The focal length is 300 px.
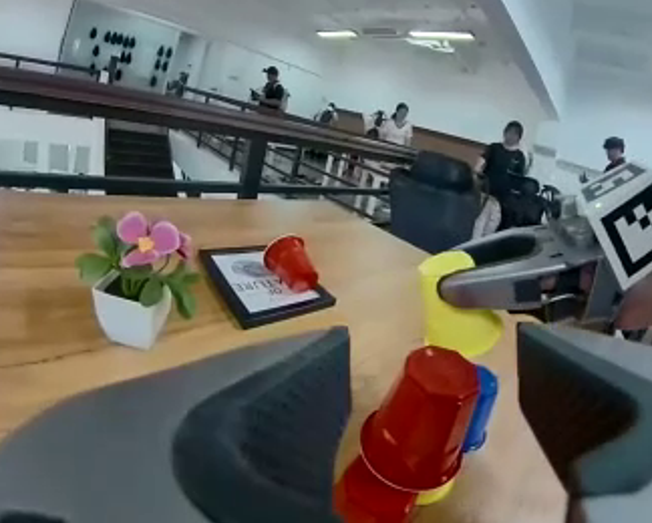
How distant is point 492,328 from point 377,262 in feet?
1.525

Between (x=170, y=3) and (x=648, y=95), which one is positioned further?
(x=170, y=3)

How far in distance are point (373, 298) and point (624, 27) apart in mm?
4384

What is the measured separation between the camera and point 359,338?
1.458 feet

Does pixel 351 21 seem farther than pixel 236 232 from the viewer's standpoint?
Yes

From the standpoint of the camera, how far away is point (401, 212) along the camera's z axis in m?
1.400

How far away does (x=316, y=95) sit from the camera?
5.055m

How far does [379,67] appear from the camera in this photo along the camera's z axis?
4.648 metres

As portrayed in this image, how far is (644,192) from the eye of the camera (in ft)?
0.412

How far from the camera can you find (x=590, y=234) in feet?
0.542

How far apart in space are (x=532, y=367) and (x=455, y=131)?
197.68 inches

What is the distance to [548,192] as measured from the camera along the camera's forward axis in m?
1.878

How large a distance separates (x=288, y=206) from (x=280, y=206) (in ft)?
0.086

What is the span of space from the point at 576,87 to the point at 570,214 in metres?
4.735

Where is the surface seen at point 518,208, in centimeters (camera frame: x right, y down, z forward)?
(152.3, -37.8, 208.8)

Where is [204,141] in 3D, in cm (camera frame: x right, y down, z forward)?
(-191.5, -169.3, 448.2)

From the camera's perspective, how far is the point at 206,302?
0.453m

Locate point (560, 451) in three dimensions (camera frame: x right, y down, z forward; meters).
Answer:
(0.056, 0.056, 0.063)

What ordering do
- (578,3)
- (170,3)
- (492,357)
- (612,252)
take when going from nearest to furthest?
1. (612,252)
2. (492,357)
3. (578,3)
4. (170,3)

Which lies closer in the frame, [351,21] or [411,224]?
[411,224]

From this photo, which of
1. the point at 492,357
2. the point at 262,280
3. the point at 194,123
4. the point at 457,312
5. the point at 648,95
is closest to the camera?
the point at 457,312

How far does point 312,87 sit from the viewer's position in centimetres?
504.6

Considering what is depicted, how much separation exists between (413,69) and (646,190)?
5.517 metres
